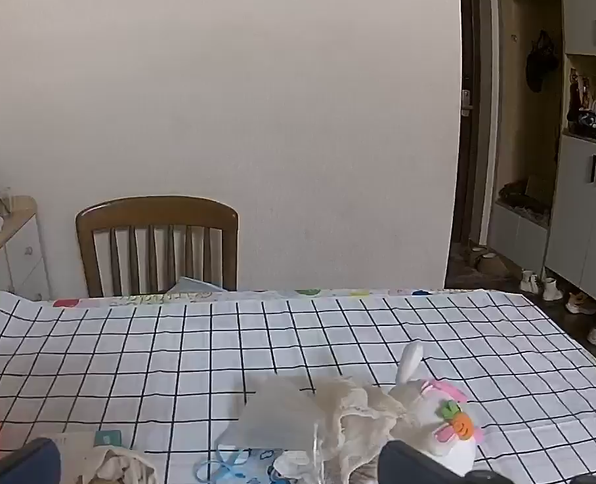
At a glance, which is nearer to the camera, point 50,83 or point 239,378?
point 239,378

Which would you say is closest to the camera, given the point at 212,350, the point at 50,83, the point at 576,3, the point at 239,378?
the point at 239,378

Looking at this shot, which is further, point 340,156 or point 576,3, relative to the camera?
point 576,3

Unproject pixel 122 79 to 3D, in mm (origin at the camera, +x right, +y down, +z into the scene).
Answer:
(-461, -464, 1237)

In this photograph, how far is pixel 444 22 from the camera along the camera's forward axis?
137.7cm

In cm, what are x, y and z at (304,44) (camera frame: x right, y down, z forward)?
(3.3, -56.5, 131.8)

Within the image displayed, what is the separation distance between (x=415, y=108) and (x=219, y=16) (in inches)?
24.91

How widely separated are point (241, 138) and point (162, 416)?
39.77 inches

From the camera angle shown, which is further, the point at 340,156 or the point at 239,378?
the point at 340,156

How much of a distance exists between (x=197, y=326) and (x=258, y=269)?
32.69 inches

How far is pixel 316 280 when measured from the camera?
60.90 inches

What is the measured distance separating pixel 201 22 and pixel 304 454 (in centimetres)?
120.2

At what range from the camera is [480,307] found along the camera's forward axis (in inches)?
29.86

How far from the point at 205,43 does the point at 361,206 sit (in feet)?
2.180

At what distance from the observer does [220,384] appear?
21.08 inches

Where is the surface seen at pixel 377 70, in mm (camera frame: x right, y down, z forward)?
(244, -515, 1386)

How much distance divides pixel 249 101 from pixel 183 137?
211 millimetres

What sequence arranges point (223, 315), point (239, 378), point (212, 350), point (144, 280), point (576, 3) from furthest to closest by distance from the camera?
point (576, 3)
point (144, 280)
point (223, 315)
point (212, 350)
point (239, 378)

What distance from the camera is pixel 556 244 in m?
2.558

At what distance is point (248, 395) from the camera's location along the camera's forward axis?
517mm

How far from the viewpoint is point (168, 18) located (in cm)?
121.5

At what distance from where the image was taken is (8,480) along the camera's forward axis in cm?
8.4

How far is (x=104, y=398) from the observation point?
19.42 inches
